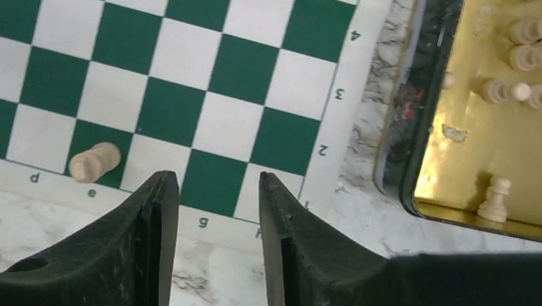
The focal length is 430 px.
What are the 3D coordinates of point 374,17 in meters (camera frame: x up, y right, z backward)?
(0.084, 0.063, -0.268)

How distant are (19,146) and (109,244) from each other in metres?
0.216

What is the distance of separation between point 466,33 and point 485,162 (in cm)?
8.4

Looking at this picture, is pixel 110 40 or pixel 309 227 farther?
pixel 110 40

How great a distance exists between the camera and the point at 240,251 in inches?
11.27

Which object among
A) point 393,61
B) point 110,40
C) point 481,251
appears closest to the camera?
point 110,40

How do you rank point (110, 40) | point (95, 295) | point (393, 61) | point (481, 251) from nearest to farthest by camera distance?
1. point (95, 295)
2. point (110, 40)
3. point (393, 61)
4. point (481, 251)

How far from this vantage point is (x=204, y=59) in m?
0.262

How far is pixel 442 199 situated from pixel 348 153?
2.69 inches

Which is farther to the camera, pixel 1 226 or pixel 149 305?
pixel 1 226

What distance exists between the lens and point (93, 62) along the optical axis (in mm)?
254

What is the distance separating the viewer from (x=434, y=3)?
0.809 feet

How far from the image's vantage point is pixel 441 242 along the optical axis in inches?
11.85

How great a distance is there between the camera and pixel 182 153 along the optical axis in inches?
10.63

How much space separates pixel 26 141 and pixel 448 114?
0.266m

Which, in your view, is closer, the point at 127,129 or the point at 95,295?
the point at 95,295

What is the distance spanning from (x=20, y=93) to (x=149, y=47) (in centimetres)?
8.5

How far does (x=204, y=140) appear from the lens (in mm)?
270

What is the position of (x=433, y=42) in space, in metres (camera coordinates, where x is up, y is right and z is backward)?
(0.060, 0.087, -0.239)

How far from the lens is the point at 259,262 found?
0.949ft

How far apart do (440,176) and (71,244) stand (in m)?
0.254

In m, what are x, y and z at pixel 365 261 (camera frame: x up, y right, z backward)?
(-0.018, 0.016, -0.076)

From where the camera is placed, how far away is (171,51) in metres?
0.259
